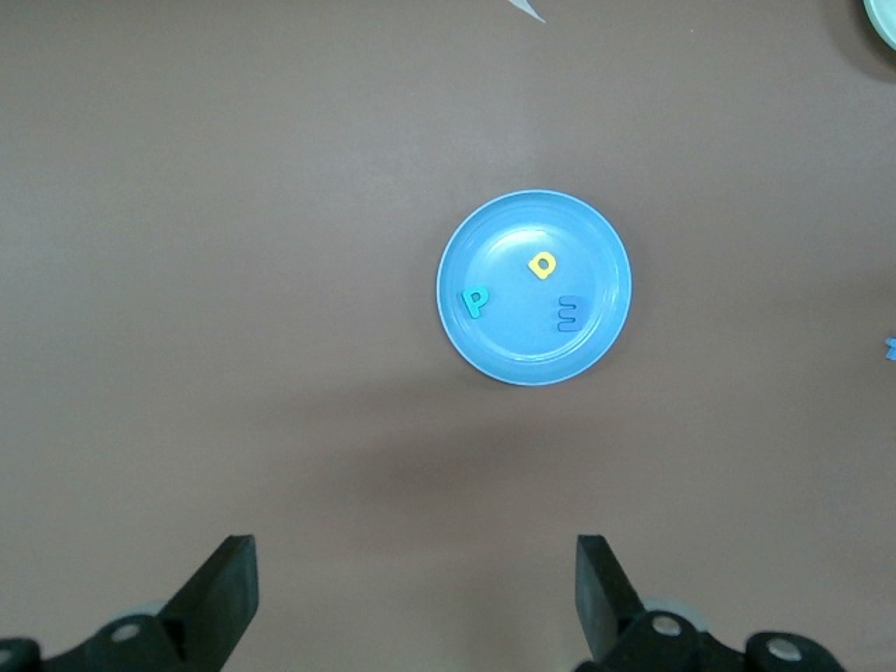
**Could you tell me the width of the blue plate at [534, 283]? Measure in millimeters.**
The blue plate at [534, 283]: about 196 millimeters.

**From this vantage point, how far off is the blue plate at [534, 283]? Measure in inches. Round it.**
I'd say 22 inches.

